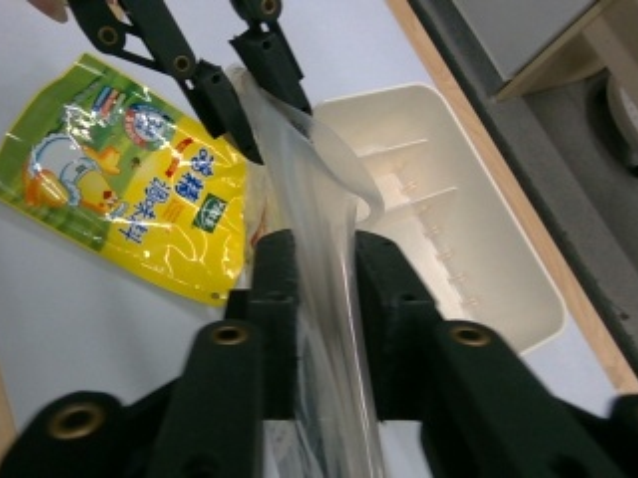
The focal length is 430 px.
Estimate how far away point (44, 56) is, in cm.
38.0
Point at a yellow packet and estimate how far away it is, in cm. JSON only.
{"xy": [132, 188], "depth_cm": 34.6}
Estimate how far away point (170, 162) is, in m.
0.364
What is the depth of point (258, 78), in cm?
16.0
